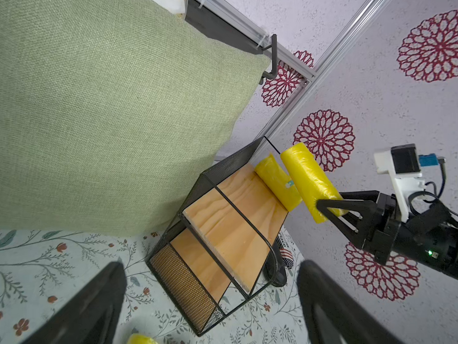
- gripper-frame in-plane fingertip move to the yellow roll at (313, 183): Right: 6 in, down: 5 in
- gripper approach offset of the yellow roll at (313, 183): 9 in
